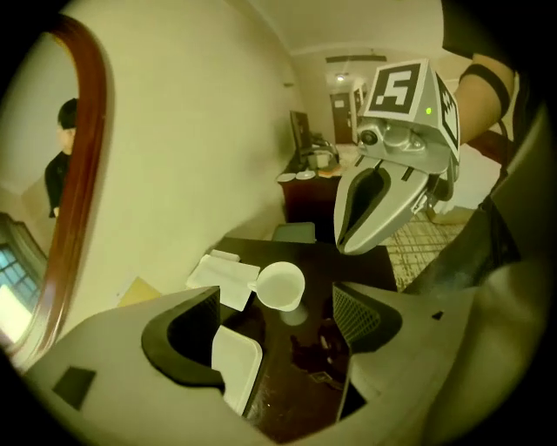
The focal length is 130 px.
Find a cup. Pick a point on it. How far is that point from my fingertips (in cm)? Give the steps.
Where the fingertips would meet: at (285, 280), depth ≈ 11.0 cm
Cup: at (280, 287), depth ≈ 21.6 cm
Forward = object depth - fingertip depth = 21.6 - 11.0 = 10.6 cm
Right of the fingertips ≈ -0.1 cm
Down from the fingertips ≈ 6.4 cm
Total distance = sqrt(forward^2 + right^2 + down^2) = sqrt(10.6^2 + (-0.1)^2 + 6.4^2) = 12.4 cm
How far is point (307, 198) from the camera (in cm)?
102.4
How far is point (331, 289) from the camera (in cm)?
26.2
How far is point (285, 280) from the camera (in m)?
0.223
